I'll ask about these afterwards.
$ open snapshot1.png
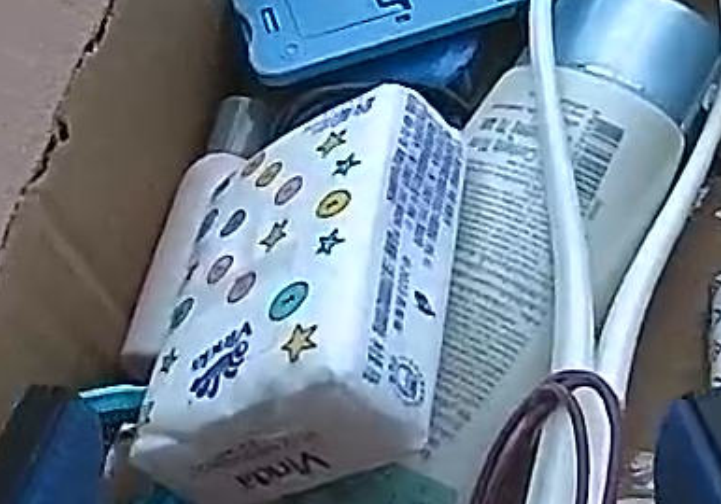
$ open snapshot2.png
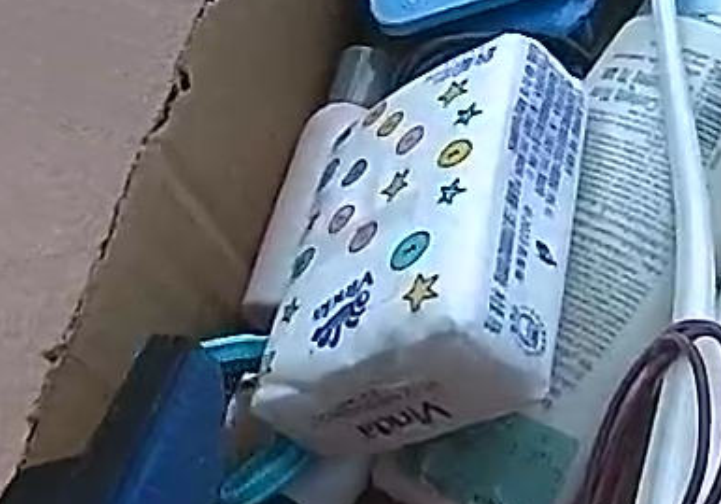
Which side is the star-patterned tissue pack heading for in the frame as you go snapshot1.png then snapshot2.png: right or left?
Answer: Right.
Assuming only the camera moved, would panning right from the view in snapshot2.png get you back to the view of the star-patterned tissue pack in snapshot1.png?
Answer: Yes.
